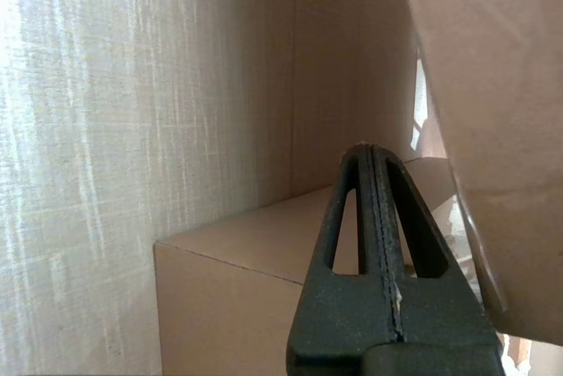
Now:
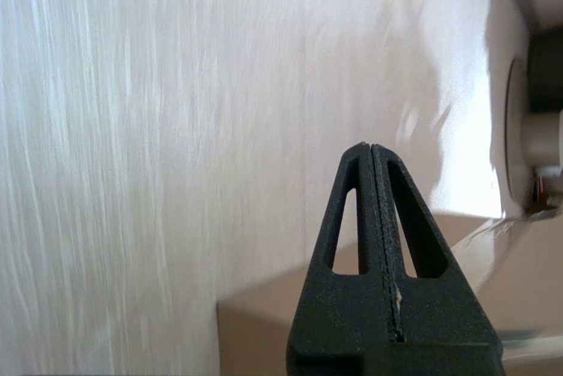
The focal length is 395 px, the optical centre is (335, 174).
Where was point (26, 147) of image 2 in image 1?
out of view
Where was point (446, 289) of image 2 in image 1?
on the gripper
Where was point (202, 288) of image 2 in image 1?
[148, 218]
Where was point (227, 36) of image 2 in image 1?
out of view
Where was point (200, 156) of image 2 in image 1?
[147, 26]
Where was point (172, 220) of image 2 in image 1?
[101, 114]
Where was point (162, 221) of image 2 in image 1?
[83, 111]
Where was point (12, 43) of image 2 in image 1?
out of view
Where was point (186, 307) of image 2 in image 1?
[123, 243]
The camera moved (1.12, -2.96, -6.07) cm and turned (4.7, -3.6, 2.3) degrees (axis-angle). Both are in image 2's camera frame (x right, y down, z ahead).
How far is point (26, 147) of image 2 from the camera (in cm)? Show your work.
In image 1: out of view, so can't triangulate
Depth by eye ≈ 14.4 cm
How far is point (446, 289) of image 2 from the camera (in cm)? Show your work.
In image 1: it moves with the camera, so can't triangulate
Depth by eye ≈ 7.8 cm
